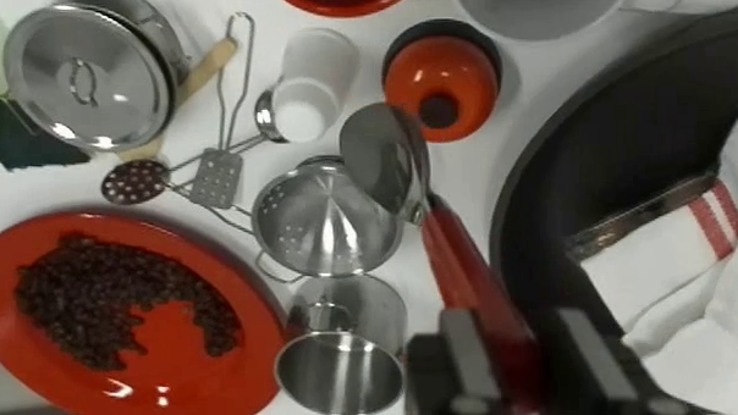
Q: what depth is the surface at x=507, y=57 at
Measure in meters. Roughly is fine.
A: 0.52 m.
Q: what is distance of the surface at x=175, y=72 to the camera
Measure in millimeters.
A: 529 mm.
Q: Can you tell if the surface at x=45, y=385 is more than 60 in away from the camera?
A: No.
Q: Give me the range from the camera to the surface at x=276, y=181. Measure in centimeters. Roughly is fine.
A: 56 cm.
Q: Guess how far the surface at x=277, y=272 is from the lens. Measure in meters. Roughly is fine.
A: 0.65 m.
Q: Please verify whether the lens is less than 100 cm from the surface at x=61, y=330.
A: Yes.
